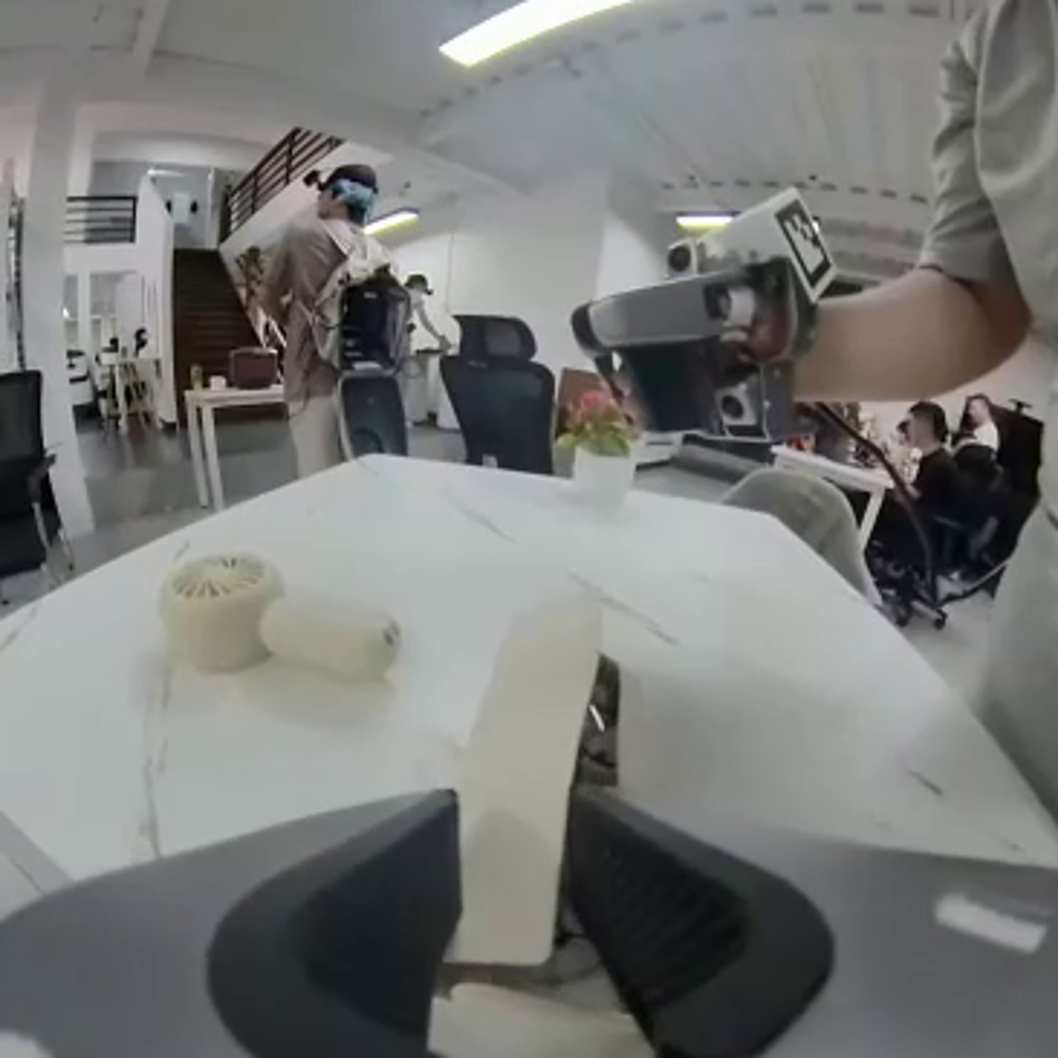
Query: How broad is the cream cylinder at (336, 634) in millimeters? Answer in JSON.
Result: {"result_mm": 37}
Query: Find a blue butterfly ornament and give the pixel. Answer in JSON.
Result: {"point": null}
